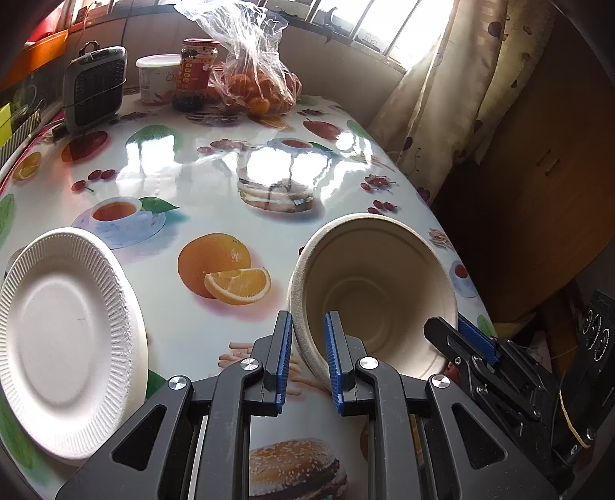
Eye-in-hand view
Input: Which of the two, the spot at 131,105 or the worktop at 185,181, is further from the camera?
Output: The spot at 131,105.
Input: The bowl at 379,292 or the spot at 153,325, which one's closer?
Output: The spot at 153,325.
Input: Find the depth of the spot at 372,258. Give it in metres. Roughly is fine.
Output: 0.18 metres.
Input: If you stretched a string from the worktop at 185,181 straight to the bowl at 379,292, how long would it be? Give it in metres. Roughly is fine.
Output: 0.23 metres.
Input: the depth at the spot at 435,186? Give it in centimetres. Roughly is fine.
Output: 56 centimetres.
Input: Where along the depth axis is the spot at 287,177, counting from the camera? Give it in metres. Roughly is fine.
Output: 0.29 metres.
